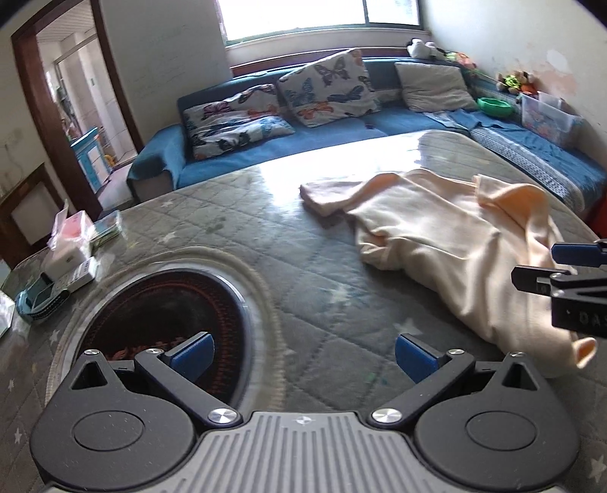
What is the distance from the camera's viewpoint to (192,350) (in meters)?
0.12

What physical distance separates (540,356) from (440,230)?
169 mm

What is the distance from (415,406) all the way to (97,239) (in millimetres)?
542

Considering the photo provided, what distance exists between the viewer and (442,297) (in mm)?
233

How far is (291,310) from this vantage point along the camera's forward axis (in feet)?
0.87

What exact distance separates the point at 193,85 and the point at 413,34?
2.31 meters

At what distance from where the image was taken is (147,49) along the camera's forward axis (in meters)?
1.27

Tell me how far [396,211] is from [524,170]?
4.564 ft

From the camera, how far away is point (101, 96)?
282.1 centimetres

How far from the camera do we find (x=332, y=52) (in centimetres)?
189.4

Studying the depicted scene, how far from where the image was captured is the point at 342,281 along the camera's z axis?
27.9 cm

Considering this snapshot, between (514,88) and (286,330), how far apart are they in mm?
2405

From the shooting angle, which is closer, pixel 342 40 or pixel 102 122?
pixel 342 40

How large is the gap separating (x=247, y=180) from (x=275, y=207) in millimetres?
117

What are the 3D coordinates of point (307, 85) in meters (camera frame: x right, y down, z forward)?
(-0.010, -1.202, 1.594)

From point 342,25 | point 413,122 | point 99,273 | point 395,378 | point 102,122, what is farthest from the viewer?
point 102,122

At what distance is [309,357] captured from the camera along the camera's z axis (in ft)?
0.74

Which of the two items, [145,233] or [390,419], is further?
[145,233]

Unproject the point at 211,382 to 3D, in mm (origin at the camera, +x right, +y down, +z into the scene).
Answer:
(-86, 102, 223)

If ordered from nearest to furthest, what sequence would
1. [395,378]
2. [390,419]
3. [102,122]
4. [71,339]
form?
[390,419] → [395,378] → [71,339] → [102,122]

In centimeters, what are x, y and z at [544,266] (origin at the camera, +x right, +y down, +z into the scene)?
(23.7, 0.0, 21.0)

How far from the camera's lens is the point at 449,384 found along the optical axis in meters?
0.07

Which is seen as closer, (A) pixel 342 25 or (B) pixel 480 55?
(B) pixel 480 55
